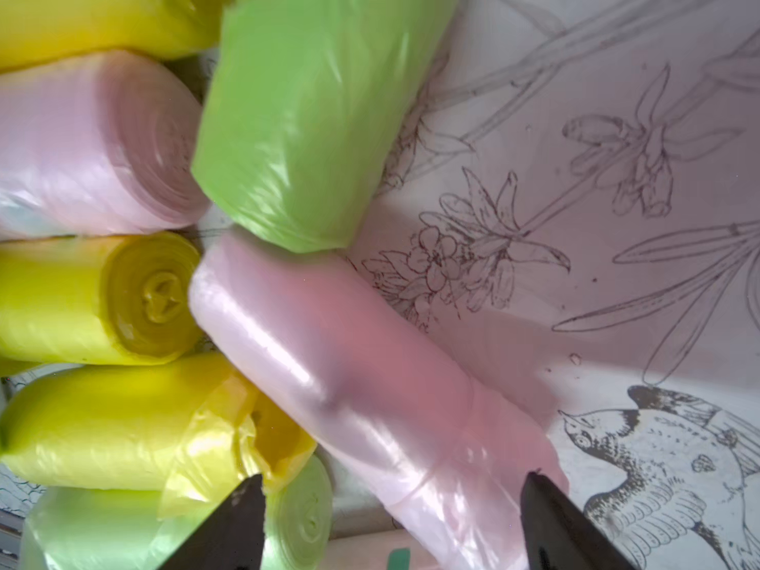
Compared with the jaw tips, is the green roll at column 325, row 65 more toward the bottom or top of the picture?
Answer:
top
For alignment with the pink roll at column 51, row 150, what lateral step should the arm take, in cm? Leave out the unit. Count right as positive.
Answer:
-9.9
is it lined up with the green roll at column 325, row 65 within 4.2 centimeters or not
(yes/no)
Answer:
no
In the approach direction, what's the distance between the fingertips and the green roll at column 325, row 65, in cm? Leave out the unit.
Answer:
3.1
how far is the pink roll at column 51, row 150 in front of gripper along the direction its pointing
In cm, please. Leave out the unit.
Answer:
4.4
